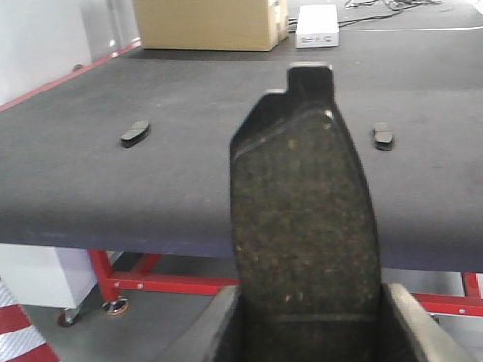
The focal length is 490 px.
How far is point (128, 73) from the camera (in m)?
1.415
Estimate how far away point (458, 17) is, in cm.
197.2
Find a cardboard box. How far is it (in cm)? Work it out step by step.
Pixel: (183, 14)
Edge pixels: (136, 15), (287, 15)
Apparent span = 287 − 136 = 151 px
Actual span ≈ 50.1 cm
Depth = focal length × actual span / apparent span = 490 × 50.1 / 151 = 162.6 cm
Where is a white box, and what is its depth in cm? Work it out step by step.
Pixel: (318, 24)
Edge pixels: (297, 26), (338, 26)
Apparent span = 338 − 297 = 41 px
Actual span ≈ 14.2 cm
Depth = focal length × actual span / apparent span = 490 × 14.2 / 41 = 169.7 cm
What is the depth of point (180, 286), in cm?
161.8
